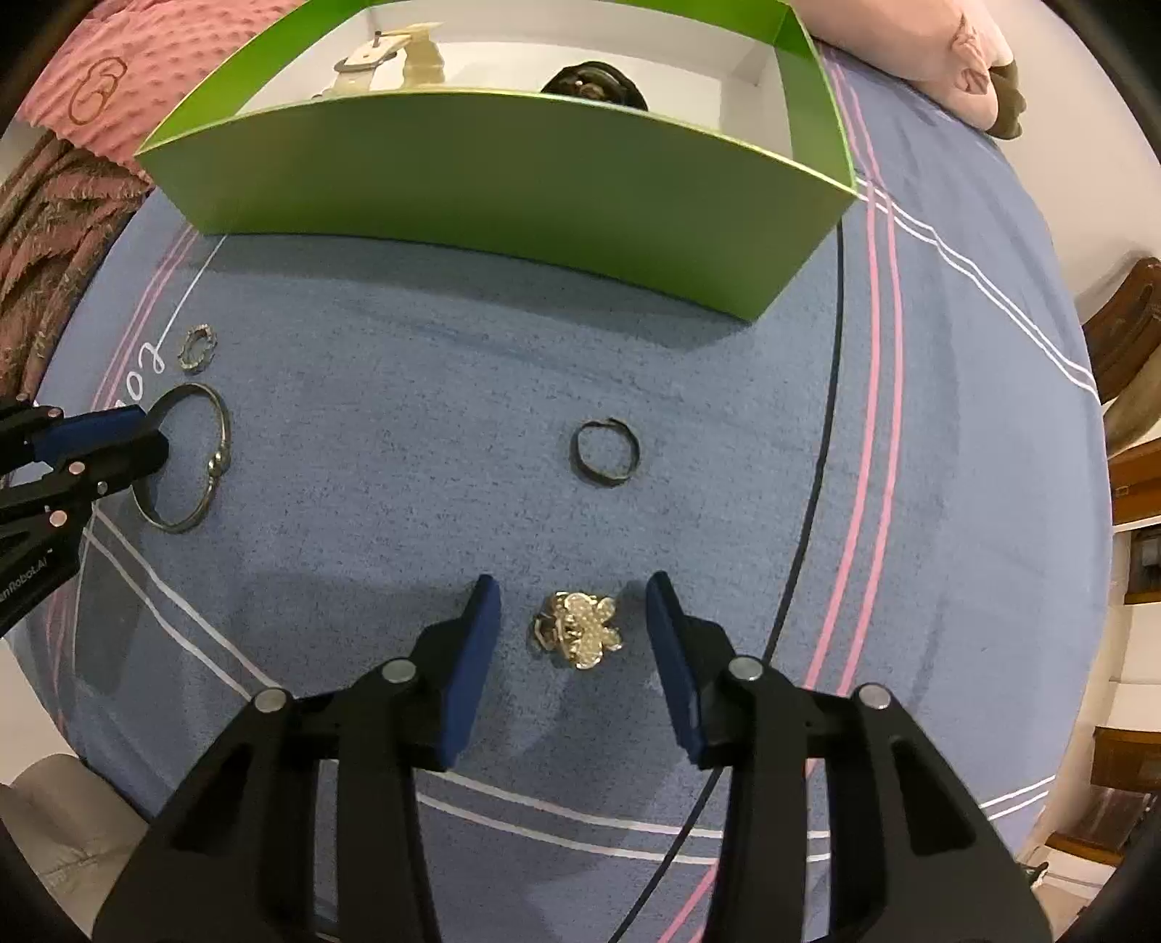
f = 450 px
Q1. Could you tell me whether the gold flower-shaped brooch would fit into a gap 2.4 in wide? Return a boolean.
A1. true

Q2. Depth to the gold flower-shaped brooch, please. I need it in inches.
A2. 5

